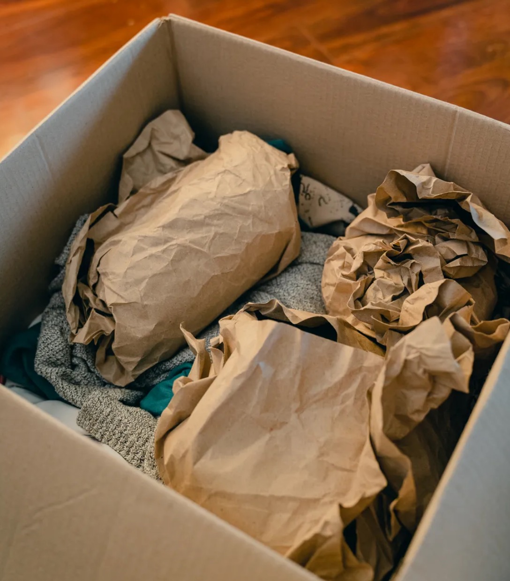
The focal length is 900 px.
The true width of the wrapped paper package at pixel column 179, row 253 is 152 millimetres.
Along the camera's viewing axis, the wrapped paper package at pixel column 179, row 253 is 748 millimetres out.
